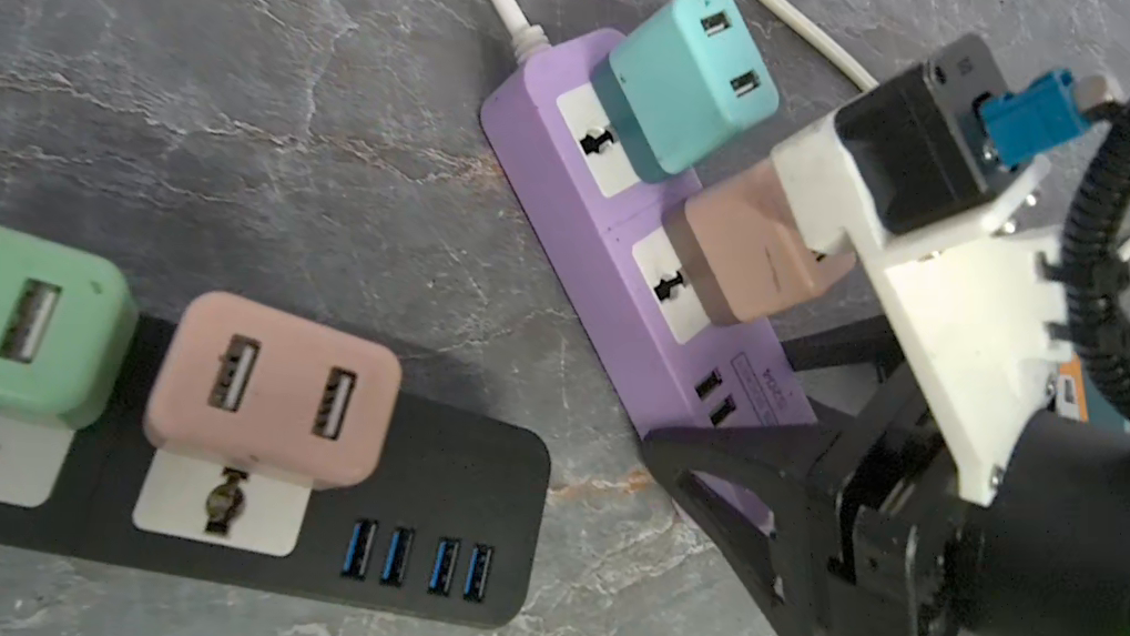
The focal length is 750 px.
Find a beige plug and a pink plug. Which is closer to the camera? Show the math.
Beige plug: pixel (751, 259), depth ≈ 22.2 cm
Pink plug: pixel (274, 386), depth ≈ 13.6 cm
Depths: 13.6 < 22.2
Closer: pink plug
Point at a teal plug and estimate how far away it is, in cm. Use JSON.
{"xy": [690, 76], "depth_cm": 20.8}
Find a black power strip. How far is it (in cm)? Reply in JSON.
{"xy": [440, 455], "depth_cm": 19.6}
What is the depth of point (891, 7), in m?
0.393
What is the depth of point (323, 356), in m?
0.142
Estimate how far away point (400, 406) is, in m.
0.192
